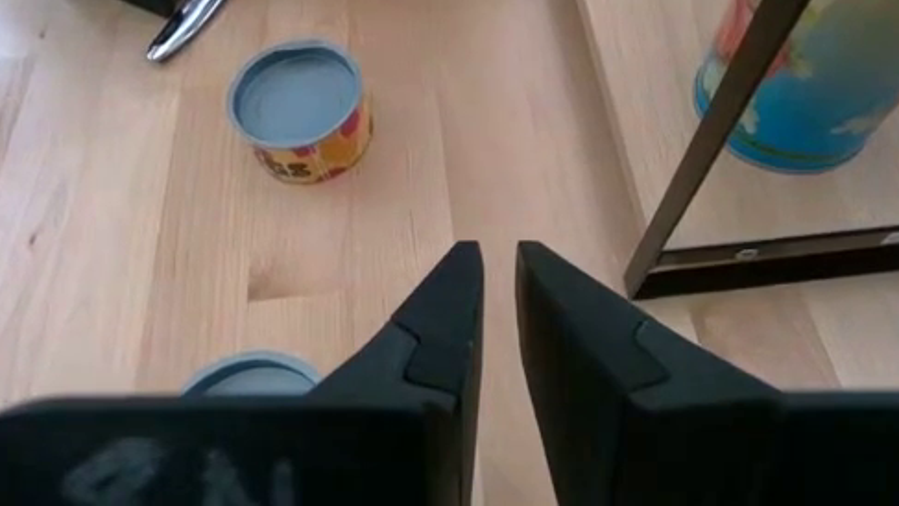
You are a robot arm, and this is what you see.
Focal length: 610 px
- finger-to-tomato can at (296, 93) gap (inches): 8.2
